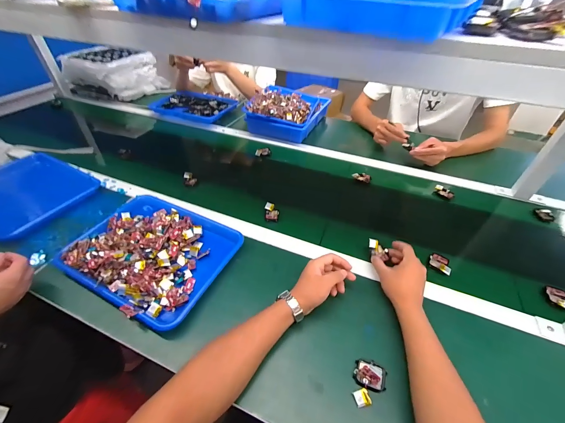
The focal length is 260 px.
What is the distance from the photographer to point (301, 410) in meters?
0.381

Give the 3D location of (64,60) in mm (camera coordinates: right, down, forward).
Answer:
(-927, -641, 1100)

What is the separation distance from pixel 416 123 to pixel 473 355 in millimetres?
854

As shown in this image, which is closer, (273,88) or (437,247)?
(437,247)

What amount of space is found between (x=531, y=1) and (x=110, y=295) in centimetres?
88.0

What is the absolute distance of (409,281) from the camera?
454 millimetres

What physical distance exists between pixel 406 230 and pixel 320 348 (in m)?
0.502

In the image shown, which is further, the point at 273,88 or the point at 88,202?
the point at 273,88

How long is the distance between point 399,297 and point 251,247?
1.007 ft

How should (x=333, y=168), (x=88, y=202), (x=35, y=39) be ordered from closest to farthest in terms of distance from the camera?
(x=88, y=202) < (x=333, y=168) < (x=35, y=39)

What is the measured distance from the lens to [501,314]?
1.580ft

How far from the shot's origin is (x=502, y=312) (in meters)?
0.484

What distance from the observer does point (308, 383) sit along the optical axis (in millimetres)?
405

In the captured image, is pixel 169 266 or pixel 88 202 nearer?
pixel 169 266

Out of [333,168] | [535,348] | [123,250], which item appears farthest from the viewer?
[333,168]

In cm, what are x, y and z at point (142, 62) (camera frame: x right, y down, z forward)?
(-61.5, -65.5, 113.7)

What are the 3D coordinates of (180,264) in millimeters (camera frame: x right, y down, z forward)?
(-212, 110, 542)

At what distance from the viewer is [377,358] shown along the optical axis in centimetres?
42.1

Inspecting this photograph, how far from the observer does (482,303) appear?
0.504m

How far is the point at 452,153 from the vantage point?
0.847 m

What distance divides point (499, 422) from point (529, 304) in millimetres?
228

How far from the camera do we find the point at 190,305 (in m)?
0.463

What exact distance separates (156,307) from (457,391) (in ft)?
1.556
